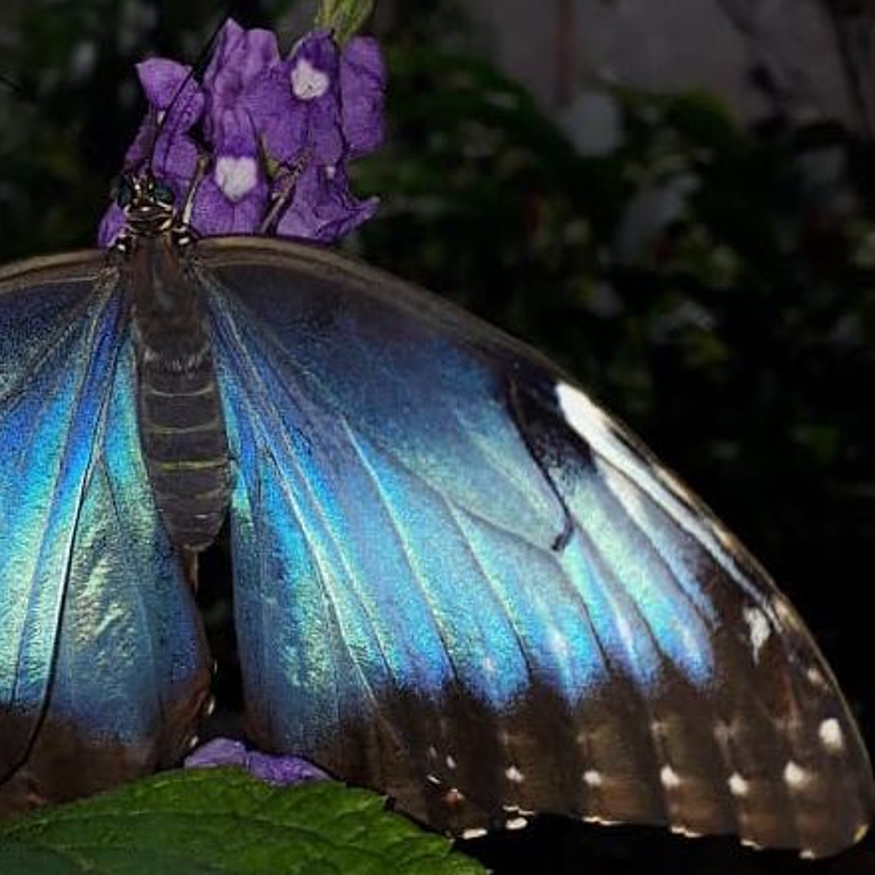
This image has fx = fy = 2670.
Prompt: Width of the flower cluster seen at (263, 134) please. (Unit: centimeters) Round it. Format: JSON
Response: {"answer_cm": 2}

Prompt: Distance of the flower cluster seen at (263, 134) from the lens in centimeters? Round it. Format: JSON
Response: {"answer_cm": 22}

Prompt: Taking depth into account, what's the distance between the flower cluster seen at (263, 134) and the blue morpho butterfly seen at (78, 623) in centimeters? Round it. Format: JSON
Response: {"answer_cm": 4}

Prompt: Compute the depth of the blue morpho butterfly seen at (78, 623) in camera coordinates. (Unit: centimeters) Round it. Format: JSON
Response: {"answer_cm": 23}

